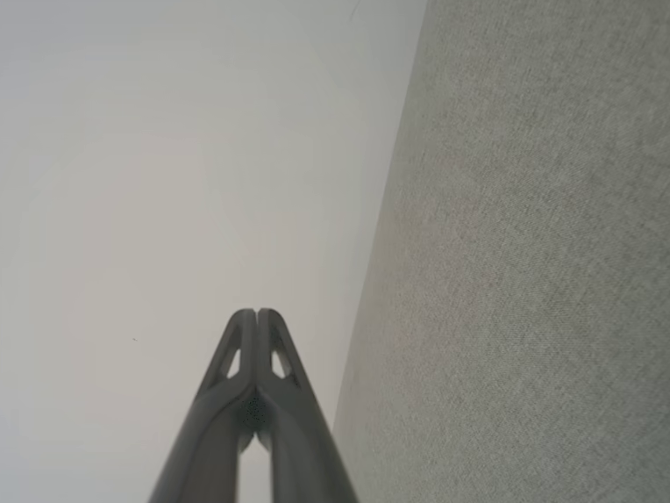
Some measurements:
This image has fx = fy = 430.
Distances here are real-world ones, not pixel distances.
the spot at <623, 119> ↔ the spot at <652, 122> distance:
1.1 cm.
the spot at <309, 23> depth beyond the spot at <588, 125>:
31.4 cm.
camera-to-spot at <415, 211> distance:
30.4 cm.
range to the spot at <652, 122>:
14.9 cm.
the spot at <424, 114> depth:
29.9 cm.
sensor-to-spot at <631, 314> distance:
15.3 cm.
